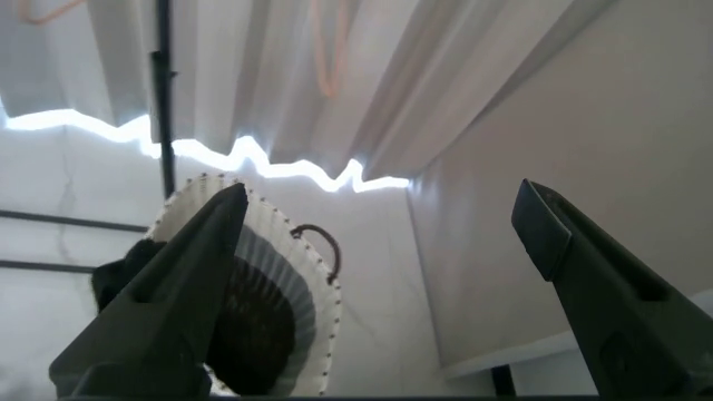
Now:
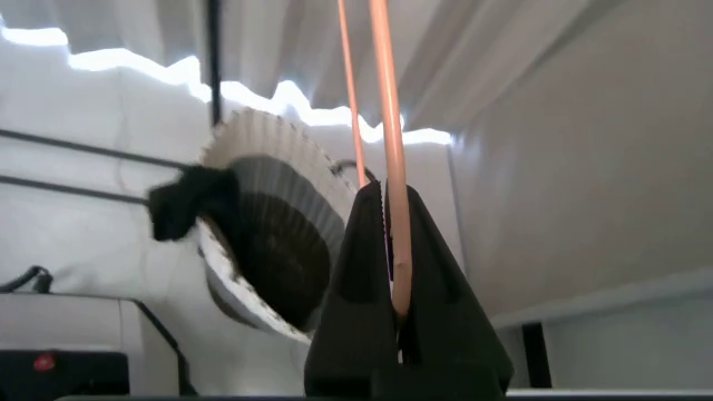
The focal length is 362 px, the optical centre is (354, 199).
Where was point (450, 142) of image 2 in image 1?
[408, 185]
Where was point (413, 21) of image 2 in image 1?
[365, 79]
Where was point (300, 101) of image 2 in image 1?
[257, 155]
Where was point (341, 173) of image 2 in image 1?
[301, 236]
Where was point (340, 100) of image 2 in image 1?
[298, 154]
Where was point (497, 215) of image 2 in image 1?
[458, 259]
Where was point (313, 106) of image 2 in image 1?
[272, 161]
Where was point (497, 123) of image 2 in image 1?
[451, 168]
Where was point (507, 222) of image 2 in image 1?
[468, 265]
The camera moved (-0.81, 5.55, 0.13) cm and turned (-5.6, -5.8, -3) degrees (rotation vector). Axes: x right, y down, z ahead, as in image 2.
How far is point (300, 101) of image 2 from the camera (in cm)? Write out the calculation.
In image 1: (257, 155)
Lens distortion: small
Corrected for the turn = (257, 155) rotated by (5.6, 5.8, 3) degrees = (297, 116)
Disparity in y = 116 - 101 = 15 px
Pixels from centre = 116 - 199 = -83 px
Depth = (focal length × move down - pixels from centre × move ahead) / disparity = (362 × 5.55 - (-83) × 0.13) / 15 = (2009.1 - (-10.79)) / 15 = 2019.89 / 15 = 134.7 cm
